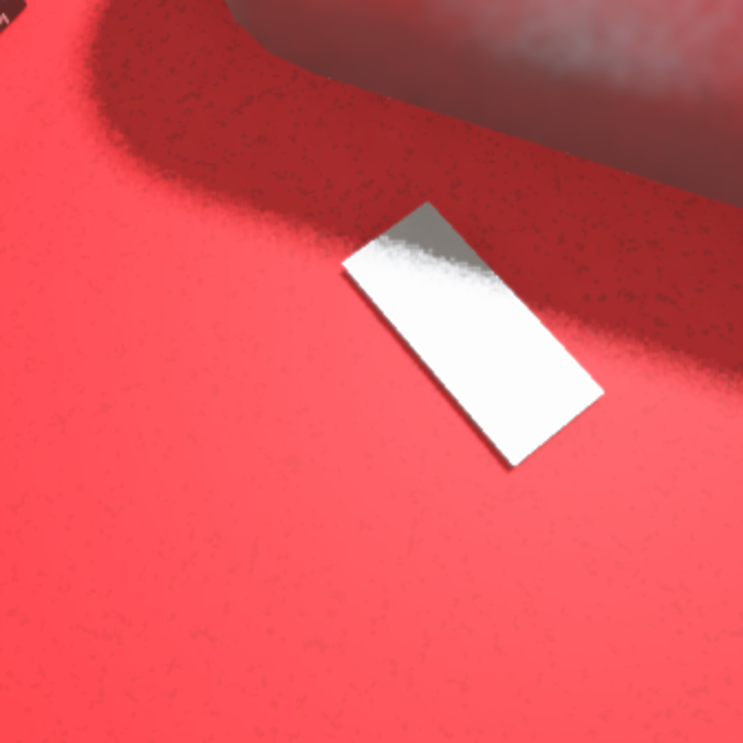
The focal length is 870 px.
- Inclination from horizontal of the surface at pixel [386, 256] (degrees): 0 deg
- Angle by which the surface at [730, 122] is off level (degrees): 90 deg
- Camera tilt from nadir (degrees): 16 deg
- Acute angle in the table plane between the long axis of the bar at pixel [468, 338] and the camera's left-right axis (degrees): 52 deg
